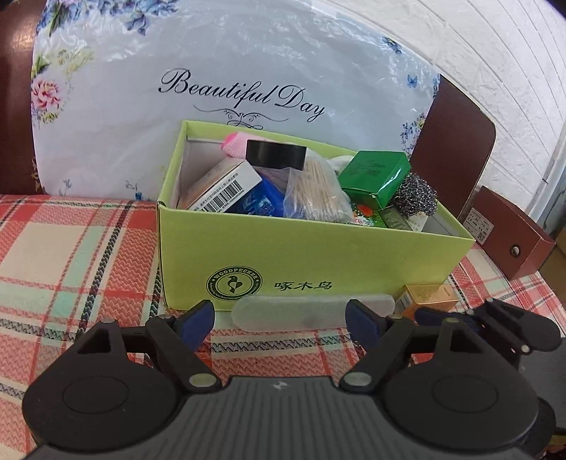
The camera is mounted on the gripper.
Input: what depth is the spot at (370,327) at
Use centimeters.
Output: 10.4 centimeters.
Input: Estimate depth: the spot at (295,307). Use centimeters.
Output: 18.3 centimeters.
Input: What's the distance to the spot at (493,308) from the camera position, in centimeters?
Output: 15.7 centimeters.
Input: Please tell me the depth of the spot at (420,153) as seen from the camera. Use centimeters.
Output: 33.1 centimeters.
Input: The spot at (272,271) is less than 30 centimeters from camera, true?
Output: Yes.
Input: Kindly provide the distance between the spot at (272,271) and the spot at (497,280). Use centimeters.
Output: 44.7 centimeters.
